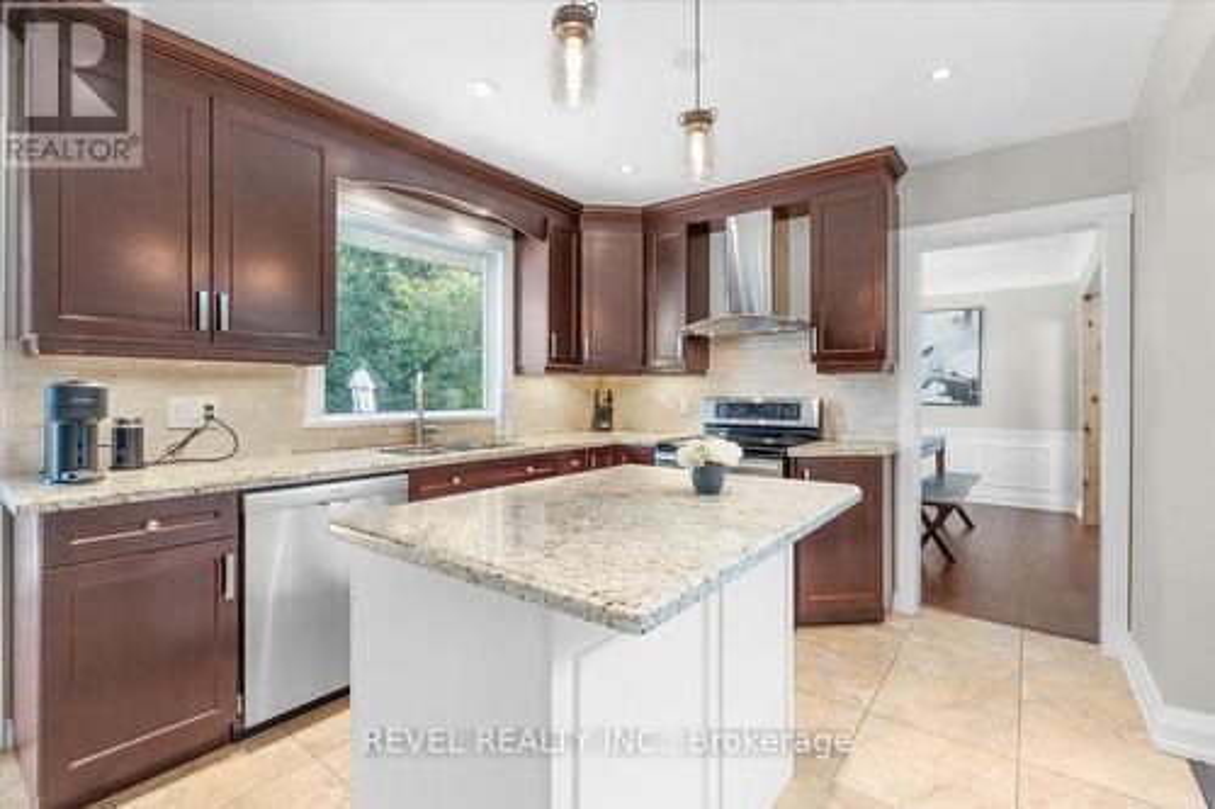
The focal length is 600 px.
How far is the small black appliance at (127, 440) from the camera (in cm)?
217.8
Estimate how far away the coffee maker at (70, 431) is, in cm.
190.0
